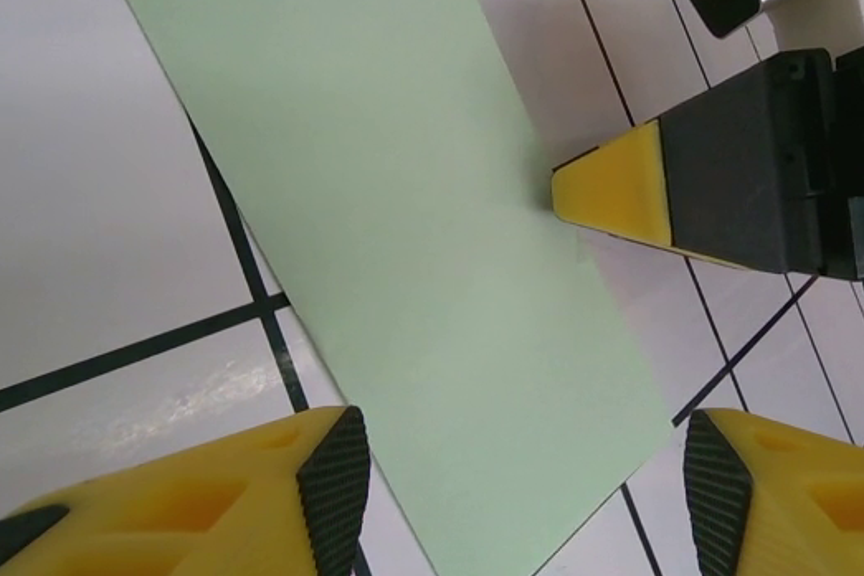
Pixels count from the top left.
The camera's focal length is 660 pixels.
Along where the gripper points, the separation between its tips and the sheet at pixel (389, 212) is 11 centimeters.
To line the gripper up with the sheet, it needs to move 4 centimeters left.
